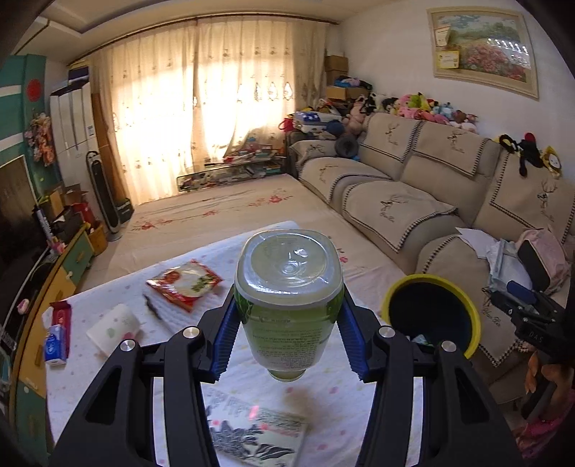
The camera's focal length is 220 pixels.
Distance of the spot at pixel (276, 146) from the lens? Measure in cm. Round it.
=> I'd estimate 260 cm.
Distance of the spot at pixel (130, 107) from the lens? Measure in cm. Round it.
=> I'd estimate 173 cm.
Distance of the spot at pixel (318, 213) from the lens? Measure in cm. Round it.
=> I'd estimate 167 cm.
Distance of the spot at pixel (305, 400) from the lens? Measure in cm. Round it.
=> I'd estimate 21 cm.
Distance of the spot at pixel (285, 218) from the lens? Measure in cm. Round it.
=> I'd estimate 162 cm.
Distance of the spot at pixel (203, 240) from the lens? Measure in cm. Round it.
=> I'd estimate 143 cm.
